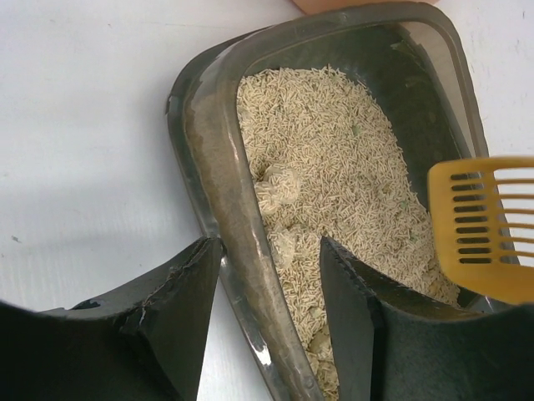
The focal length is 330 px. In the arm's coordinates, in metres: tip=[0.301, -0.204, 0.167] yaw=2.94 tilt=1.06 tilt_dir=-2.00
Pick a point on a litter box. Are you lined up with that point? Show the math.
Litter box: pixel (397, 48)
Where the gripper would land if lowered vertically: (227, 245)
Gap right in the picture: about 0.165 m
Gap up in the picture: about 0.189 m
Picture right, in the arm's axes = (cos(yaw), sin(yaw)) = (cos(2.94), sin(2.94)) = (-0.980, 0.200)
Picture up, in the arm's axes = (-sin(yaw), cos(yaw)) = (-0.200, -0.980)
Move = gap right * picture right + gap up * picture up = 0.165 * (-0.980, 0.200) + 0.189 * (-0.200, -0.980) = (-0.200, -0.152) m
Target = tip + move = (0.301, -0.204) + (-0.200, -0.152) = (0.101, -0.356) m
Distance to move = sqrt((-0.200)^2 + (-0.152)^2) = 0.251 m
Lined up (within 0.02 m)? 0.251 >= 0.02, so no
